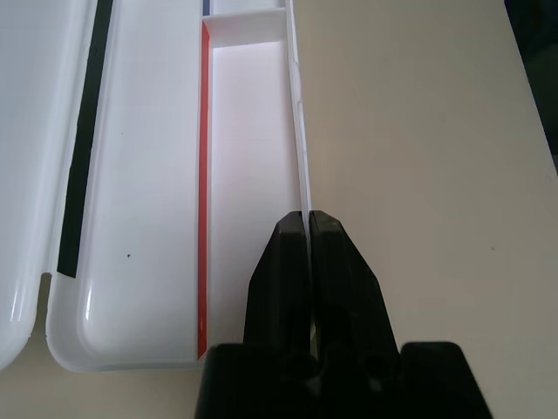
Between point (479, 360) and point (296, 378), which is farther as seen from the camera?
point (479, 360)

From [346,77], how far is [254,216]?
0.269 ft

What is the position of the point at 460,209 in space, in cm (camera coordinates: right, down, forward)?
(7.3, -0.1, 13.8)

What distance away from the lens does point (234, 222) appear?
0.143 metres

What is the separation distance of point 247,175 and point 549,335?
4.98 inches

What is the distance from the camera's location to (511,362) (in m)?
0.117

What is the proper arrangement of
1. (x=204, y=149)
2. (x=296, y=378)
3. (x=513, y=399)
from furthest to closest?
1. (x=204, y=149)
2. (x=513, y=399)
3. (x=296, y=378)

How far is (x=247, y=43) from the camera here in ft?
0.539

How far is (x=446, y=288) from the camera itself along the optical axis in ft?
0.418

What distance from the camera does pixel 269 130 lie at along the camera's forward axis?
15.3 centimetres

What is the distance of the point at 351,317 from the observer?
0.072 metres

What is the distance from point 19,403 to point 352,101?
181mm

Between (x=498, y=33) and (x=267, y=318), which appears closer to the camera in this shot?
(x=267, y=318)

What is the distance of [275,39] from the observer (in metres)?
0.163

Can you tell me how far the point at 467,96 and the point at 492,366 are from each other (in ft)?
0.372

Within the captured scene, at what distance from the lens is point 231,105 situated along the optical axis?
158mm

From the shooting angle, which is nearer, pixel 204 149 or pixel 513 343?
pixel 513 343

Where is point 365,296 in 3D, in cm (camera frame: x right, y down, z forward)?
(2.0, 1.9, 7.9)

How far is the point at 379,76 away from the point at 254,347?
0.471ft

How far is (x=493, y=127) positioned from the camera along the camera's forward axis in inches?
5.89

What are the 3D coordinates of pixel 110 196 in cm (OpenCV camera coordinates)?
(-7.2, -0.6, 14.6)

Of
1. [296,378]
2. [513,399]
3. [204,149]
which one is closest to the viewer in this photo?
[296,378]

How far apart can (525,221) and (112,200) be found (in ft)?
0.549
